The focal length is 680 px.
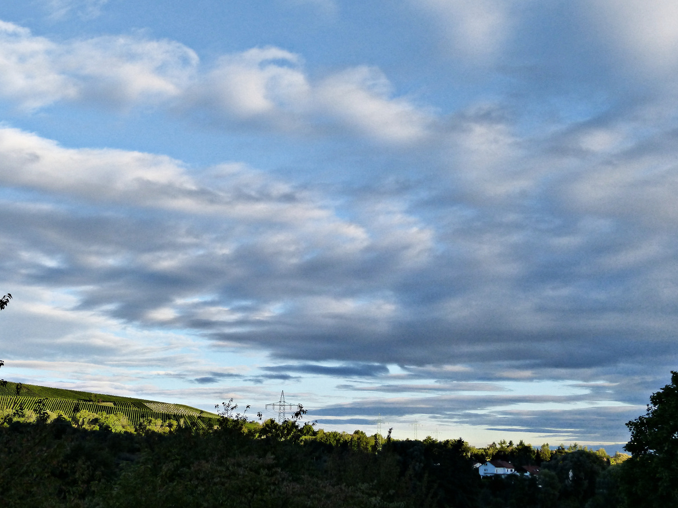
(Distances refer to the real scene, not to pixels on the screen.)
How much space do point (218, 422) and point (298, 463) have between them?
30.2ft

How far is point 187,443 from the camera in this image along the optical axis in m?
32.3

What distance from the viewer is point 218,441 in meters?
32.1

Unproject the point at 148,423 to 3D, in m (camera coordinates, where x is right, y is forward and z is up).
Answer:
(-17.85, 64.00, -15.87)

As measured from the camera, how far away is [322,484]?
2186 centimetres

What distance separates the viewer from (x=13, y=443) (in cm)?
1853

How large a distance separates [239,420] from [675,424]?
24.0 metres

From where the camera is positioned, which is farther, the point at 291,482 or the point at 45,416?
the point at 45,416

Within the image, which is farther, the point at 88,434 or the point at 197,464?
the point at 88,434

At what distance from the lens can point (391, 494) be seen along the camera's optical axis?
111 feet

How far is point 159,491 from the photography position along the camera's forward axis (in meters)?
17.0

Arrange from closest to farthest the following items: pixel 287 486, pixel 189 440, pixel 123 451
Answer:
pixel 287 486 < pixel 189 440 < pixel 123 451

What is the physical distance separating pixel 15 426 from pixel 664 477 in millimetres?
35146

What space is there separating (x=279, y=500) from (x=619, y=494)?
91.9 ft

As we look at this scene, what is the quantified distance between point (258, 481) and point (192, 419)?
30.8m

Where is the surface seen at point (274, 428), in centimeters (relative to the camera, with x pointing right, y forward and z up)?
(-379, 3976, -1025)

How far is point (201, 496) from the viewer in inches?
735

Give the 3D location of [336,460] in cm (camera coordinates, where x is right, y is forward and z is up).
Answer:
(-16, 3947, -1206)

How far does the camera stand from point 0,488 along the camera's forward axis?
46.9 ft

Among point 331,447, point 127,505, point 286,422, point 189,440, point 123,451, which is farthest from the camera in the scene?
point 331,447

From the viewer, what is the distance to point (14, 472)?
15090 mm

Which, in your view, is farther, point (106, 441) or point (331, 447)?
point (331, 447)

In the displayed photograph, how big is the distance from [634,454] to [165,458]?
83.5 feet
